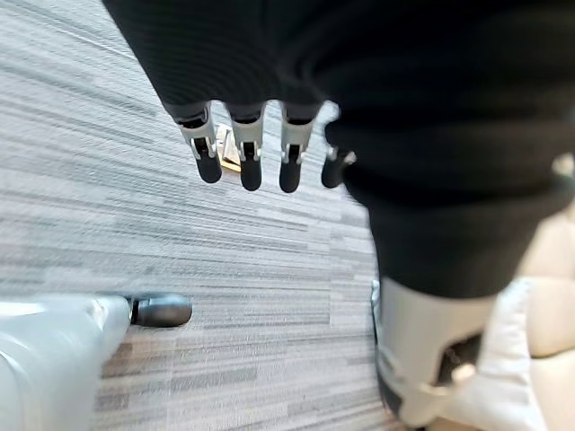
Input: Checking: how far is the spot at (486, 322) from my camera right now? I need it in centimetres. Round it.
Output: Along the camera's viewing axis, the spot at (486, 322) is 7 centimetres out.
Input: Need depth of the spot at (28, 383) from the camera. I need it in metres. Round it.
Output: In this image, the depth of the spot at (28, 383) is roughly 0.20 metres.
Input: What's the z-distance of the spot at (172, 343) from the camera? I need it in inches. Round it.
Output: The spot at (172, 343) lies at roughly 24 inches from the camera.
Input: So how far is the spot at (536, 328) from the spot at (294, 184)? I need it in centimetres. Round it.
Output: Between the spot at (536, 328) and the spot at (294, 184), the distance is 95 centimetres.
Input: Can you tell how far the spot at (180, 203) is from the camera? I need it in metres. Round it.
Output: The spot at (180, 203) has a depth from the camera of 0.63 metres.
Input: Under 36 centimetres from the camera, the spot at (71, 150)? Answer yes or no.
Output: No.
